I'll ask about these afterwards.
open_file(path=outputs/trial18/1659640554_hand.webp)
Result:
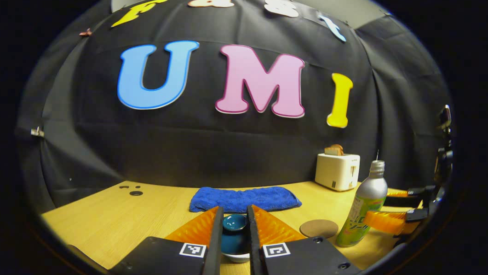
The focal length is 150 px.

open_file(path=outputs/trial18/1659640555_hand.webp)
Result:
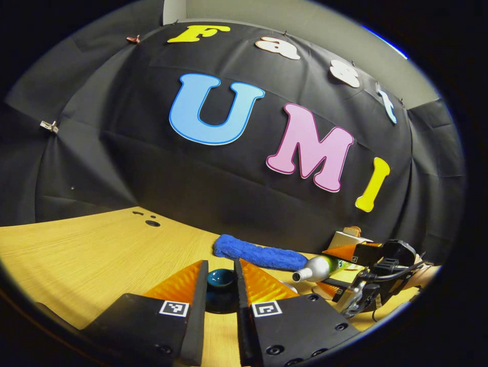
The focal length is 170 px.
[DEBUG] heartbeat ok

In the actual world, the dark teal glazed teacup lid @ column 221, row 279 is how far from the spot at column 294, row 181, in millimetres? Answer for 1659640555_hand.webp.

Best guess: 541 millimeters.

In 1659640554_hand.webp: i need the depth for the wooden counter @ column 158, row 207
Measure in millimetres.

About 328 millimeters.

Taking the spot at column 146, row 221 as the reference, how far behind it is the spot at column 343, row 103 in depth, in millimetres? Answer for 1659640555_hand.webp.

About 184 millimeters.

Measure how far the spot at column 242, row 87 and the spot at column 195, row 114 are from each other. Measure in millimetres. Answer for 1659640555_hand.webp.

They're about 238 millimeters apart.

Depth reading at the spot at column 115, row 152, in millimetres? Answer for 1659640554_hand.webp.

Maybe 429 millimeters.

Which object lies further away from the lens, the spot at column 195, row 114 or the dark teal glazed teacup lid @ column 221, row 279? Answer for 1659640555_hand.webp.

That would be the spot at column 195, row 114.

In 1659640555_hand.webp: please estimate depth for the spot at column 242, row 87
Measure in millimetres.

555 millimeters.

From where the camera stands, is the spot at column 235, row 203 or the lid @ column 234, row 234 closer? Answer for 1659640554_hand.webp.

The lid @ column 234, row 234, it seems.

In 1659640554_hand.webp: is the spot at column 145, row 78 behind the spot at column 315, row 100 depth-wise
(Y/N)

N

